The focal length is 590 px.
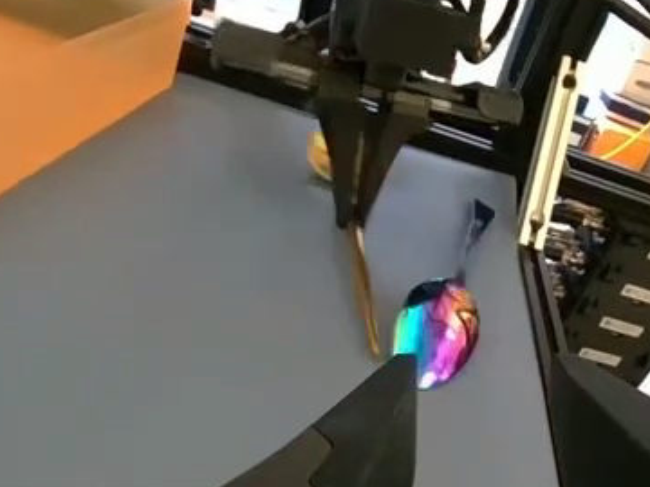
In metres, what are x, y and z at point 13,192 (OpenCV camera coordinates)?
(-0.151, -0.025, 0.321)

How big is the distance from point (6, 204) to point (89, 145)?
7.2 cm

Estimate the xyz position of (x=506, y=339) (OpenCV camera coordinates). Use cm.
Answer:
(10.1, 5.4, 31.1)

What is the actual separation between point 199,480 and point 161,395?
1.60 inches

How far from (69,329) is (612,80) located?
3.138 metres

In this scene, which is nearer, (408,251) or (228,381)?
(228,381)

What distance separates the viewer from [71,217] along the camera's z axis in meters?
0.314

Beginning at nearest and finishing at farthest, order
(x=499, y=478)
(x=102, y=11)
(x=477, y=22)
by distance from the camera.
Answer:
(x=499, y=478) < (x=477, y=22) < (x=102, y=11)

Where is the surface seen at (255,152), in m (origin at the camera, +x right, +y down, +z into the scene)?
(-0.044, -0.061, 0.410)

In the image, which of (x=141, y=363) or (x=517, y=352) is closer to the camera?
(x=141, y=363)

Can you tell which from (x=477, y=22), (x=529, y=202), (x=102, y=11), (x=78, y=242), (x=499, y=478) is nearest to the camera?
(x=499, y=478)

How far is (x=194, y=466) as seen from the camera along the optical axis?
0.217 m

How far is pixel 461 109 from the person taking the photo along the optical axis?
34.3 centimetres

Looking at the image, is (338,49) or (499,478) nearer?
(499,478)

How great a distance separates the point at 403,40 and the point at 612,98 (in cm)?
297.4

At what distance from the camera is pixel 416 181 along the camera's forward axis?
43.3cm

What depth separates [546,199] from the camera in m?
0.406

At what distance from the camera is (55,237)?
301 mm

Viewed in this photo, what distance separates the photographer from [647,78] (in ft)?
8.767

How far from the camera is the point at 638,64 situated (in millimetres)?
2670

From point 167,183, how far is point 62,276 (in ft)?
0.314

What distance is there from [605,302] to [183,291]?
0.403 meters

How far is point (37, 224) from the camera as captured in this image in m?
0.305
